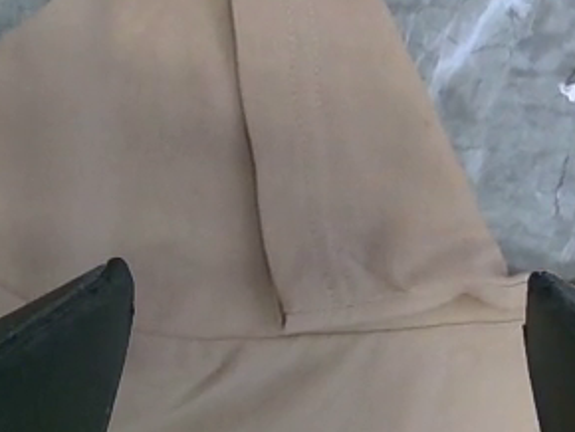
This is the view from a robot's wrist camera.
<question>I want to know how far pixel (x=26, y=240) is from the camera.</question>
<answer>About 7.8 in</answer>
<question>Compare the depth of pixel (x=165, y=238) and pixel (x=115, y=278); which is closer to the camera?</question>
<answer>Pixel (x=115, y=278)</answer>
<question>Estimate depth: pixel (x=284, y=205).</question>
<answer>About 8.8 in</answer>
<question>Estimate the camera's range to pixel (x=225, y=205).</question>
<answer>About 8.6 in</answer>
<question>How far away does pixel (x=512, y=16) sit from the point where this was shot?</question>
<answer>About 9.6 in</answer>
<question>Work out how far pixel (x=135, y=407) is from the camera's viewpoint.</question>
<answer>About 8.6 in</answer>
